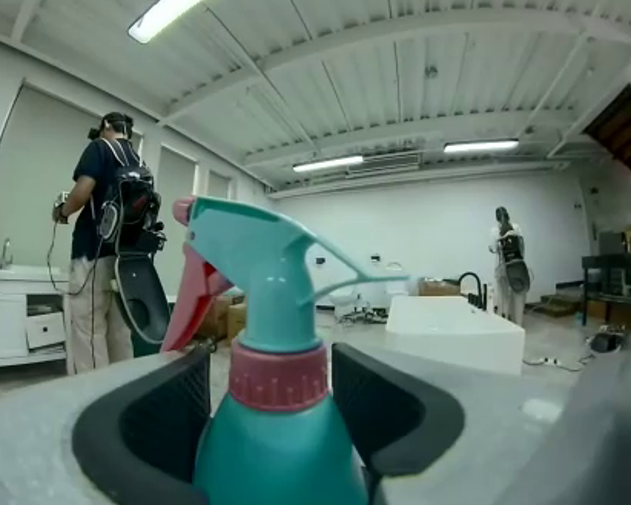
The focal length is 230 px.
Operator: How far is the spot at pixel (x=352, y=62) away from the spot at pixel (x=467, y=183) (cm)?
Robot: 319.5 cm
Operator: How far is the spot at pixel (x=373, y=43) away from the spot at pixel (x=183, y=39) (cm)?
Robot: 170.6 cm
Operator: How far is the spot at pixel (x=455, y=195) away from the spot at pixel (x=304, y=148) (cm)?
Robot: 286.5 cm
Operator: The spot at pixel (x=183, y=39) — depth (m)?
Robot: 1.383 m
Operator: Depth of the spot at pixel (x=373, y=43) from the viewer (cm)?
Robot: 155.4 cm
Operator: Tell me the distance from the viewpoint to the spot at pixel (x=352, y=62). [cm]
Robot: 196.6 cm
